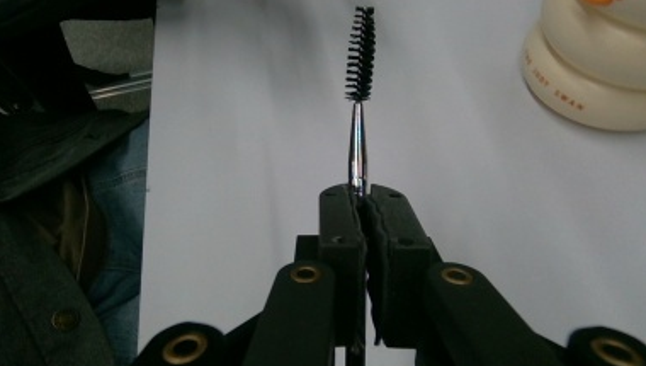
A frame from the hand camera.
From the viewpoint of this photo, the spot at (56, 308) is 276 millimetres away.
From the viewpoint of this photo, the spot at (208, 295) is 200 millimetres away.
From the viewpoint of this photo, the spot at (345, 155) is 241 millimetres away.
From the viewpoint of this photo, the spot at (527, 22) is 277 millimetres away.
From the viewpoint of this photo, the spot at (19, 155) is 348 millimetres away.
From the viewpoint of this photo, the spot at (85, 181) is 357 millimetres away.
